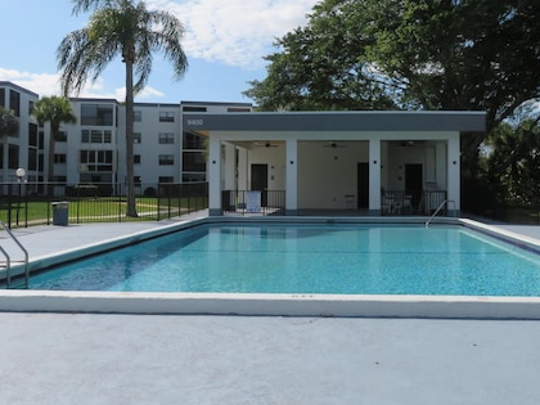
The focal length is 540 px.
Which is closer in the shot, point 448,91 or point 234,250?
point 234,250

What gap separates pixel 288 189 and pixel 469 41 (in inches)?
487

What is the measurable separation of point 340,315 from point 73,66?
20.5 meters

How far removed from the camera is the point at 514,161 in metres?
32.9

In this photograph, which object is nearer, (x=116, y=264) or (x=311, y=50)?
(x=116, y=264)

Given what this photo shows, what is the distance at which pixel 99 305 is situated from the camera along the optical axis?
6.13 metres

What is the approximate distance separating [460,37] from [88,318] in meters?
23.2

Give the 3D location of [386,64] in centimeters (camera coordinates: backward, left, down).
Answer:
(-2536, -561, -664)

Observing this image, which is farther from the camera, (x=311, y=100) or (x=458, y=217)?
(x=311, y=100)

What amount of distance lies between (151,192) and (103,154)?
39.9ft

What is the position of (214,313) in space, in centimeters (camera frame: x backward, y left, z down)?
(-594, 59, 118)

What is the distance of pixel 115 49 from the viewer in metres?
22.7

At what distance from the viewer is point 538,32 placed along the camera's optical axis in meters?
24.9

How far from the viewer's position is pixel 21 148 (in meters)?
52.9

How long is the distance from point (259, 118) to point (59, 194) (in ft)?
133

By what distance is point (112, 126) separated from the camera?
58979 millimetres

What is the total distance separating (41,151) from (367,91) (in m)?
41.4

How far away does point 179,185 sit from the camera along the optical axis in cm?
2153

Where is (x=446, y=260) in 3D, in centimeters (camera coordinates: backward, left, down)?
(-1138, -378, 124)

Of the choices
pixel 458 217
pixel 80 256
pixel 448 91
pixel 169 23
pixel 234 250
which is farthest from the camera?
pixel 448 91

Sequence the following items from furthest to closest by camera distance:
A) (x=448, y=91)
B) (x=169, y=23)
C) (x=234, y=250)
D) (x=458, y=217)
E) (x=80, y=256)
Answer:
1. (x=448, y=91)
2. (x=169, y=23)
3. (x=458, y=217)
4. (x=234, y=250)
5. (x=80, y=256)

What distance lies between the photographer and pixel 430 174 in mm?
24703

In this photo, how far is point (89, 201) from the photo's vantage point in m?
36.3
